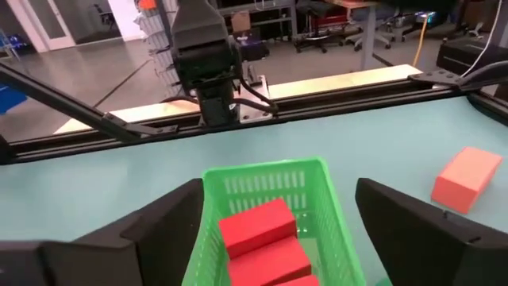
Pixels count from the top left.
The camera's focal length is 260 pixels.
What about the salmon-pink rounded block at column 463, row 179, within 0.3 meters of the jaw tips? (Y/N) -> Y
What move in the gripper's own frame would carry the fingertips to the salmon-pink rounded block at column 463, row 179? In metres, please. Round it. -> 0.17 meters right, 0.05 meters down, 0.09 meters forward
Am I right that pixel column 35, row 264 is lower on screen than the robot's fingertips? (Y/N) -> Y
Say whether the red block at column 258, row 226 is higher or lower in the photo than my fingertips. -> lower
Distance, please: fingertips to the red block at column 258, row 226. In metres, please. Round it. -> about 0.09 meters
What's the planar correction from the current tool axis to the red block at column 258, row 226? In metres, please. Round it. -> 0.01 meters left, 0.07 meters down
